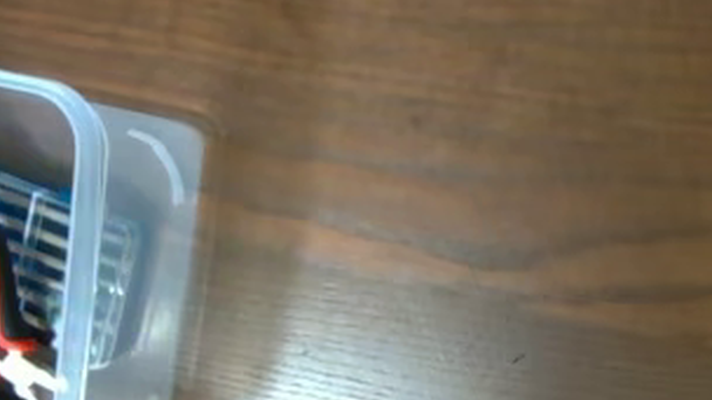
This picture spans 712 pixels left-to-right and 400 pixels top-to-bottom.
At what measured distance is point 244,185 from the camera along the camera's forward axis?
13.56 inches

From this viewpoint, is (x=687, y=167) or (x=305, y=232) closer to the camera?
(x=687, y=167)

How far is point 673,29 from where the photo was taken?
0.947ft

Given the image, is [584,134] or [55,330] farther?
[55,330]

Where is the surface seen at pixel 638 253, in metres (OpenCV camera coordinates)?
(0.115, 0.022, 0.296)

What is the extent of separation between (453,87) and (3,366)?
0.230 meters

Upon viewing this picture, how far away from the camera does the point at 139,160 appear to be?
14.03 inches

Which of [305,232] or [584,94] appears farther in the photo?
[305,232]

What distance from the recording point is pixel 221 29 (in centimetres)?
34.3

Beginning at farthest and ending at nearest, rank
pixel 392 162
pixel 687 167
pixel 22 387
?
pixel 22 387 > pixel 392 162 > pixel 687 167

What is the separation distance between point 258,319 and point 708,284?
0.194 m

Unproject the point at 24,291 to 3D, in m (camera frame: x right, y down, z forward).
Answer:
(-0.144, 0.041, 0.355)

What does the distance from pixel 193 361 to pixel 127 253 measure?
57 mm

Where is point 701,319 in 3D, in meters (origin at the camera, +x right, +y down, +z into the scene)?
(0.140, 0.048, 0.290)

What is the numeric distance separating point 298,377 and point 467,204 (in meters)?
0.109

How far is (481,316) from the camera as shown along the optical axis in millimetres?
316

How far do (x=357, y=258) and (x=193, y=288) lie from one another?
7.8 centimetres

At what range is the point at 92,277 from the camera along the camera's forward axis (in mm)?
262

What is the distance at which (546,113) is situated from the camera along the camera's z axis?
30.4cm

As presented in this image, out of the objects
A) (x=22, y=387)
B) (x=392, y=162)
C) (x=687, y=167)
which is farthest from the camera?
(x=22, y=387)

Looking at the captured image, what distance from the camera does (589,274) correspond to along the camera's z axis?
302 mm

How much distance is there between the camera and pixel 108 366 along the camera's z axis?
0.366 metres

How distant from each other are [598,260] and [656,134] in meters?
0.056
